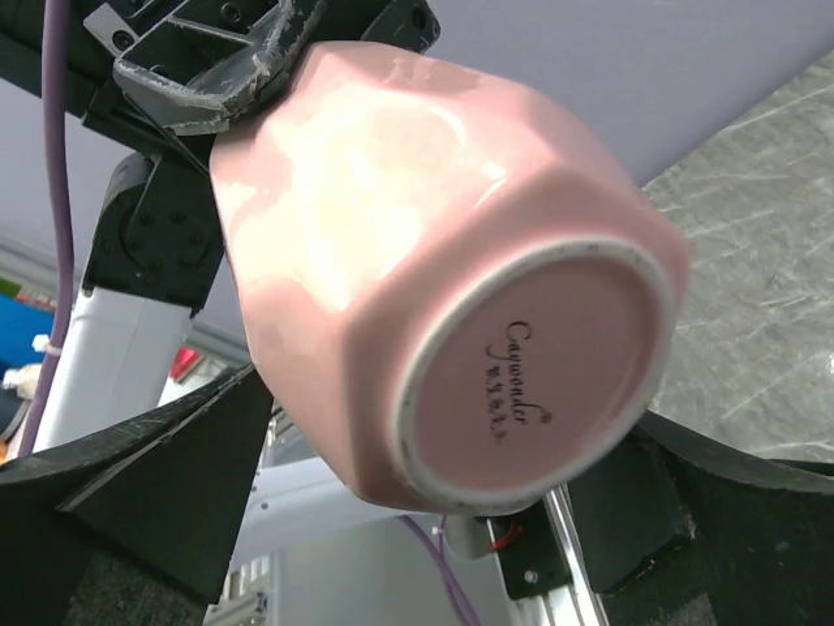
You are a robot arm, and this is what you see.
### What lateral offset separates the pink cup at <461, 283> from the gripper's fingertips? Measure in cm. A rough figure will do. Spell it out.
One centimetre right.

